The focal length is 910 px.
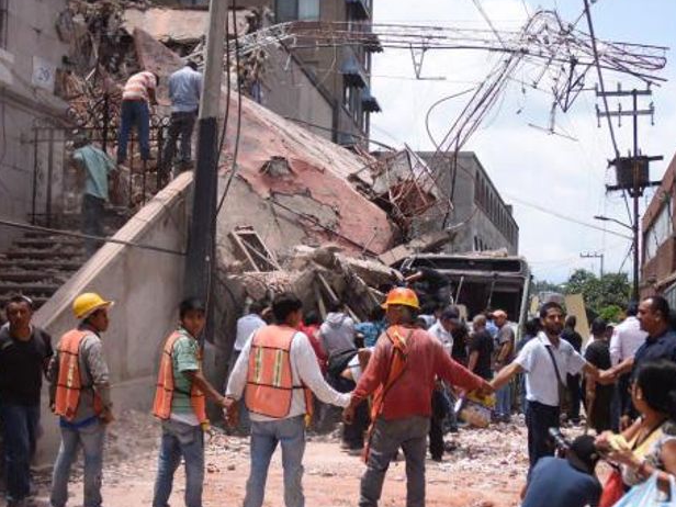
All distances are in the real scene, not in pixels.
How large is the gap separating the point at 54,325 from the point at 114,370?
1.44 meters

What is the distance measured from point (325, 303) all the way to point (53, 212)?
13.0 feet

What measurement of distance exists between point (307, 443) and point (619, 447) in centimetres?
775

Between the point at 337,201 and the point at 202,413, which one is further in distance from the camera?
the point at 337,201

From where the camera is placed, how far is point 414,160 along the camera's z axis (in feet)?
60.0

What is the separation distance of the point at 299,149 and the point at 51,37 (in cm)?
545

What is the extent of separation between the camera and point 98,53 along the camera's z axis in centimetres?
2183

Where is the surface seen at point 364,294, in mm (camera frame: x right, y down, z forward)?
(392, 598, 13186)

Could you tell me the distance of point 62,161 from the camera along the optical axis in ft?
43.5

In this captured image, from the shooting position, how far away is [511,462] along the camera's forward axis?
394 inches

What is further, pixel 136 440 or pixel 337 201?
pixel 337 201

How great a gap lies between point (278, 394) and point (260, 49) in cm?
1918

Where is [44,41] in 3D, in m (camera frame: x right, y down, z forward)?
(-4.09, -2.96, 12.96)

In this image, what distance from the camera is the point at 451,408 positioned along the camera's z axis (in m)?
11.4

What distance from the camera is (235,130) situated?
54.3ft

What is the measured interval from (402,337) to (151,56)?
1676 cm

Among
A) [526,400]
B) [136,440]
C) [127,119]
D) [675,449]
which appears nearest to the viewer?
[675,449]

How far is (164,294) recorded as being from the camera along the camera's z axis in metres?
11.2

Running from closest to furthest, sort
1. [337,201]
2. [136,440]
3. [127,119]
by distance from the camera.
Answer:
[136,440] < [127,119] < [337,201]

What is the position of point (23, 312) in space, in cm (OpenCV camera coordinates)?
(-242, 45, 717)

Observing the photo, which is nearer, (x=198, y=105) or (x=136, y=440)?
(x=136, y=440)

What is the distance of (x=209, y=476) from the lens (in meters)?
8.81

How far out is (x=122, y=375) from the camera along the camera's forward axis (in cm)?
1018
